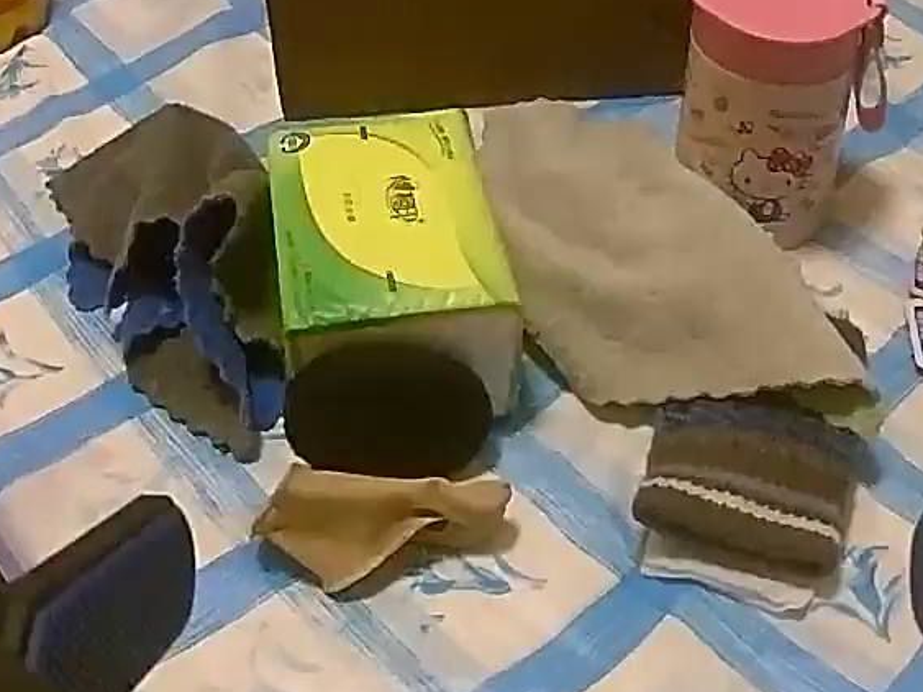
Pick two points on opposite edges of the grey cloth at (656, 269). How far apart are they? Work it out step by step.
Real span ≈ 11.6 cm
Edges: (543, 350), (741, 210)
Apparent span = √((741 − 543)² + (350 − 210)²) = 242 px
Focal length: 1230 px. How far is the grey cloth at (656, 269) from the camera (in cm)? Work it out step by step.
Distance = focal length × real span / apparent span = 1230 × 11.6 / 242 = 59.0 cm
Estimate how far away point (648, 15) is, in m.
0.692
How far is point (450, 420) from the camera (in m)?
0.514
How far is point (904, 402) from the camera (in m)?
0.563
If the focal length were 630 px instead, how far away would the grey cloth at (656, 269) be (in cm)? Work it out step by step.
Distance = focal length × real span / apparent span = 630 × 11.6 / 242 = 30.2 cm
